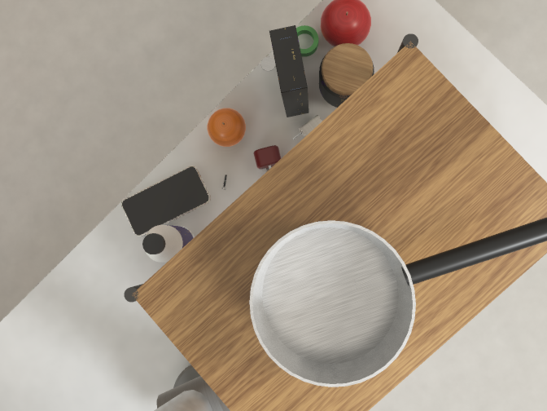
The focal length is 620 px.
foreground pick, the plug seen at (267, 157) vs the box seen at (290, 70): the box
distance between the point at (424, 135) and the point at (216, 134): 37.7 centimeters
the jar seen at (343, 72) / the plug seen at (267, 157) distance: 18.1 centimeters
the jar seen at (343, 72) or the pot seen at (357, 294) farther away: the jar
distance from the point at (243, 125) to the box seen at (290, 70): 16.9 centimeters
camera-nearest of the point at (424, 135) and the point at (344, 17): the point at (424, 135)
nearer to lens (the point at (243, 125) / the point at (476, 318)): the point at (243, 125)
